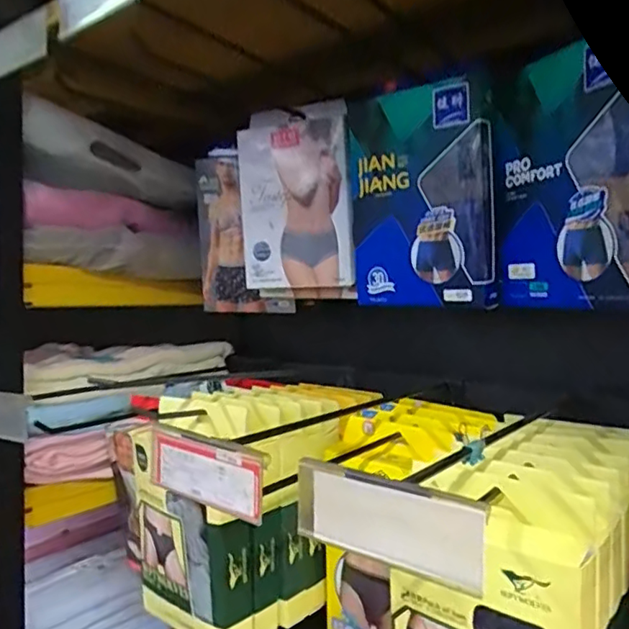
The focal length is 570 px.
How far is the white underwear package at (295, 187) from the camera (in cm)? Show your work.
Opposite edges: (303, 106), (313, 297)
Actual size: about 19.4 cm
Apparent size = sqrt((313 - 303)^2 + (297 - 106)^2) = 191 px
Distance from the camera = focal length * actual size / apparent size = 570 * 19.4 / 191 = 57.9 cm
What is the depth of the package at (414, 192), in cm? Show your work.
Opposite edges: (417, 86), (426, 306)
Actual size: about 19.3 cm
Apparent size = sqrt((426 - 417)^2 + (306 - 86)^2) = 220 px
Distance from the camera = focal length * actual size / apparent size = 570 * 19.3 / 220 = 50.0 cm
